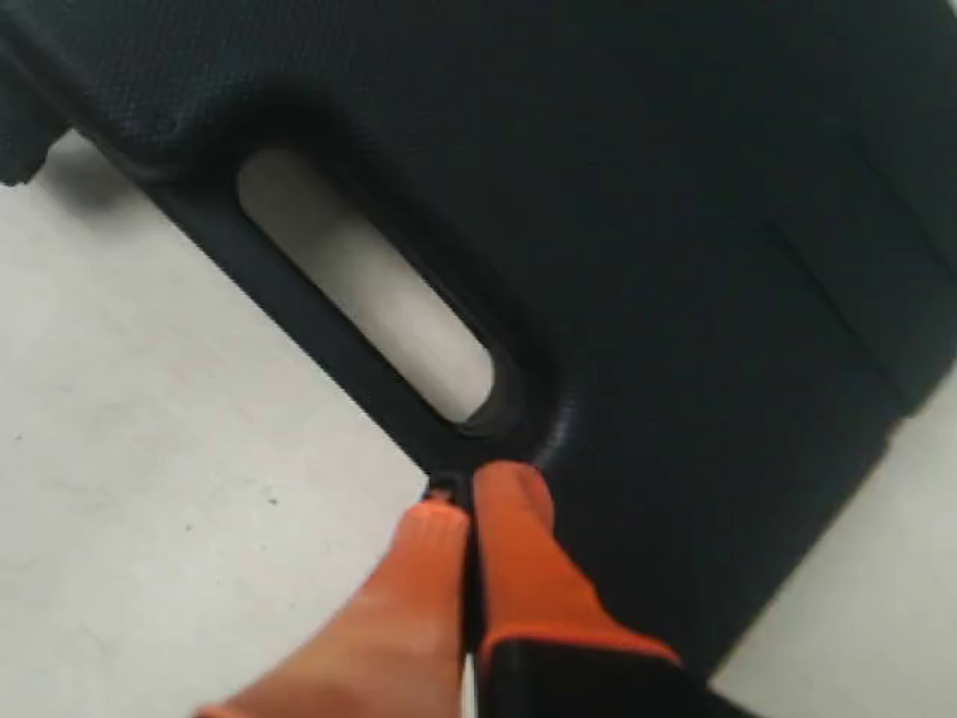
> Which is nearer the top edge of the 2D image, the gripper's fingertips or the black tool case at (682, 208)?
the black tool case at (682, 208)
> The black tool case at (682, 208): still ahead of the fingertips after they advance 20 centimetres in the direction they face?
no
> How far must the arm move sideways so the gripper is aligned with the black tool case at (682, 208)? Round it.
6 centimetres to the right
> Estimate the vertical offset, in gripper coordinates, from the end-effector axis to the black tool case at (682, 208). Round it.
3 centimetres up
